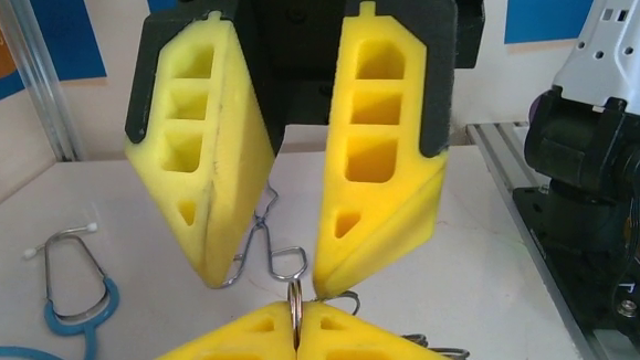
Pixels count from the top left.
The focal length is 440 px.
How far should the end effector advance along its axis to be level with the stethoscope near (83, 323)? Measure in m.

0.225m

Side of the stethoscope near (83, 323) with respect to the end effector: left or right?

left

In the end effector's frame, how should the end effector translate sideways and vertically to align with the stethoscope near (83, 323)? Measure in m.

left 0.195m, down 0.232m

